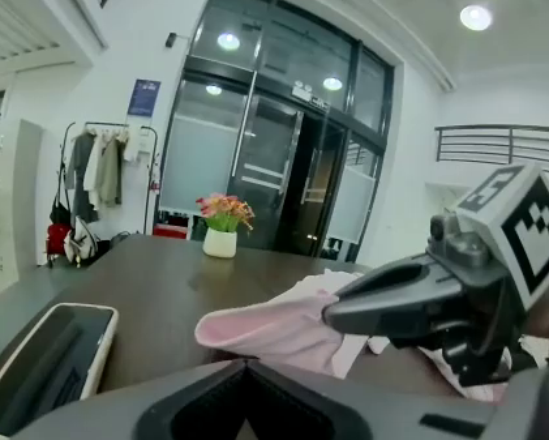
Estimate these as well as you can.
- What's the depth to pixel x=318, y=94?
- 3.07 m
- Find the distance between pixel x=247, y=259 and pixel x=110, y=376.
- 0.52 m
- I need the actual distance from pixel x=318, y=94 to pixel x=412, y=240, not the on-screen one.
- 3.36 m
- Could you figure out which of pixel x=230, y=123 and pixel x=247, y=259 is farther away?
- pixel x=230, y=123
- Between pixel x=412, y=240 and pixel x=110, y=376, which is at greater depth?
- pixel x=412, y=240
